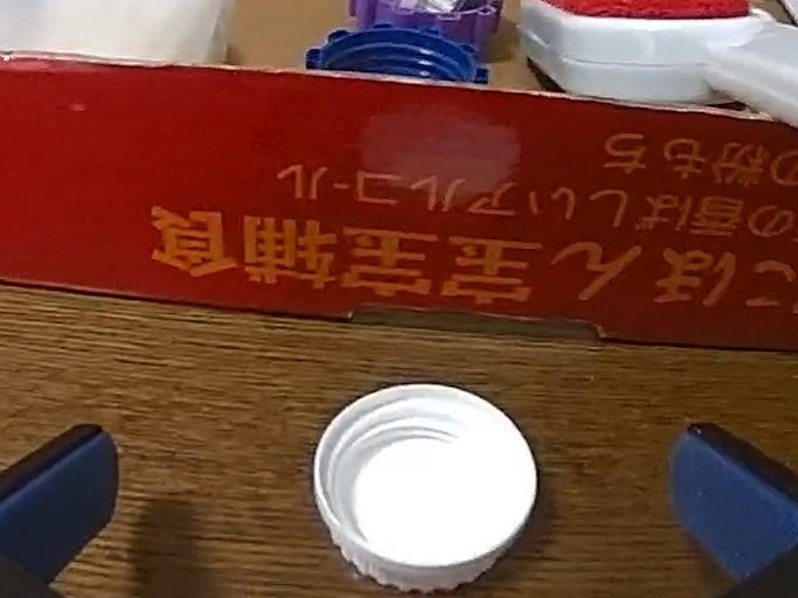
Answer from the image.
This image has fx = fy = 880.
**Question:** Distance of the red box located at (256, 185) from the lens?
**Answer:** roughly 17.8 centimetres

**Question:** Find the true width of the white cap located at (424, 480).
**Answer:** roughly 4.1 centimetres

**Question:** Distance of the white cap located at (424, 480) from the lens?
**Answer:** roughly 15.9 centimetres

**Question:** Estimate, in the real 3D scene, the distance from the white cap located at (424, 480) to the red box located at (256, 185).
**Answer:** roughly 6.8 centimetres

